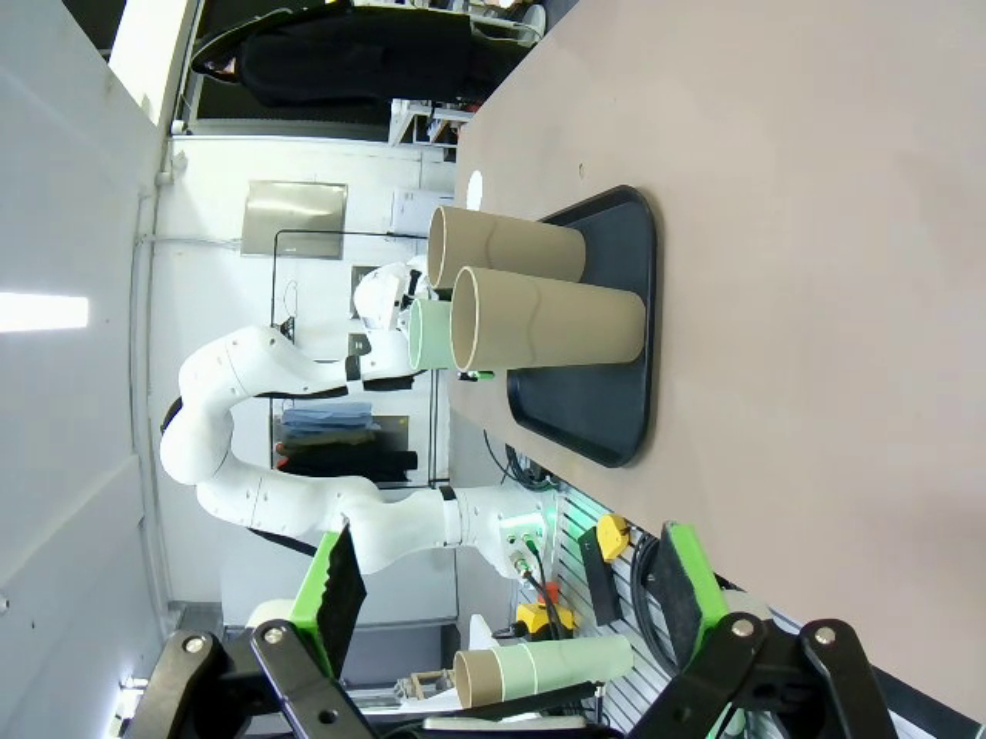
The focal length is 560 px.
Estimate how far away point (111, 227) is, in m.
3.070
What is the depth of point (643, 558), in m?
0.697
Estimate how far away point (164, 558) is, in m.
3.912
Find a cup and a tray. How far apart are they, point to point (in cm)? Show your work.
Cup: pixel (464, 237), depth ≈ 55.2 cm
Tray: pixel (590, 408), depth ≈ 57.6 cm
Gap in the image plane ≈ 21.6 cm
Depth gap = 57.6 − 55.2 = 2.4 cm
Distance = √(gap in the image plane² + depth gap²) = √(21.6² + 2.4²) = 21.7 cm
